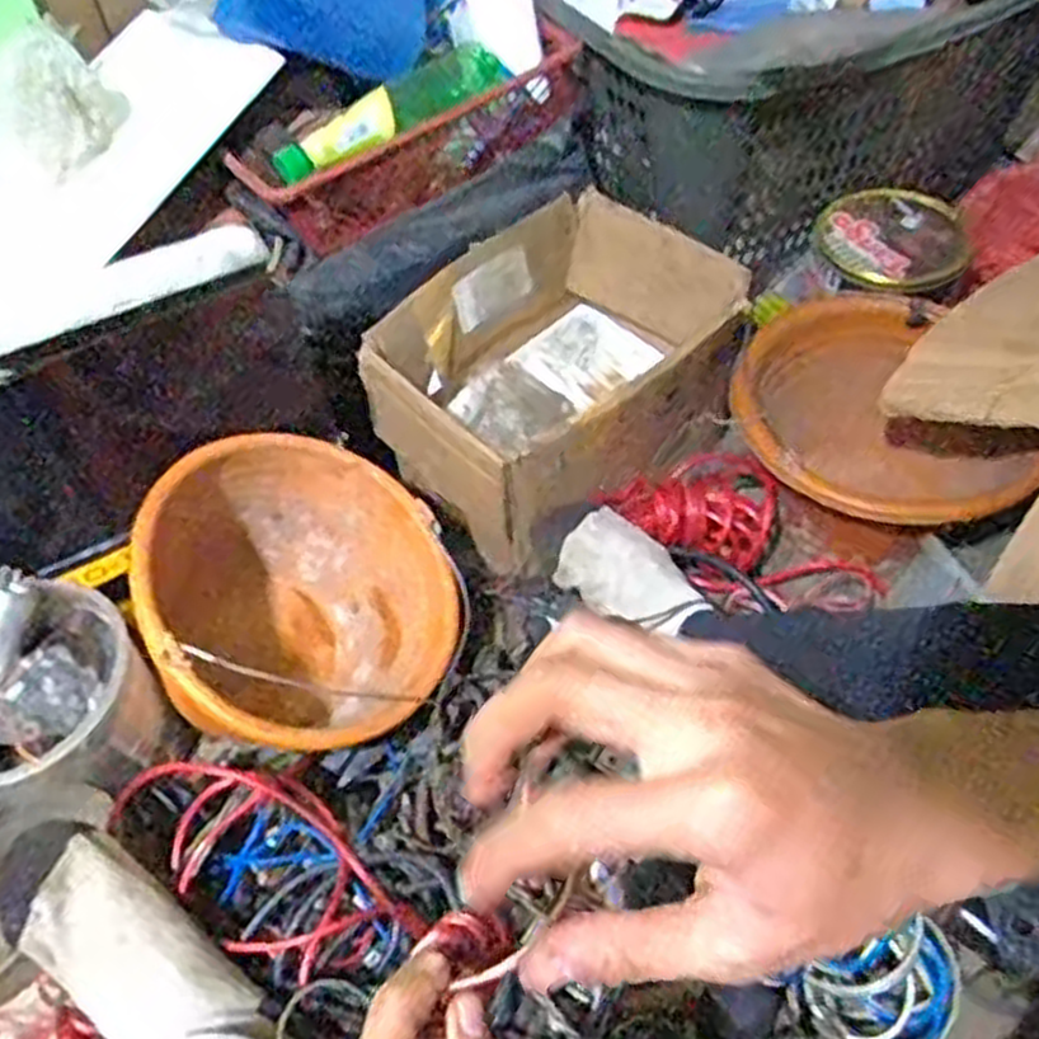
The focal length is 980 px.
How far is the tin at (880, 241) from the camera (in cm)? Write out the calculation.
Endpoints: (812, 230), (970, 249)
Actual size: about 15.7 cm
Size in pixels = sqrt((970 - 812)^2 + (249 - 230)^2) = 159 px
Depth = focal length * actual size / size in pixels = 980 * 15.7 / 159 = 96.8 cm
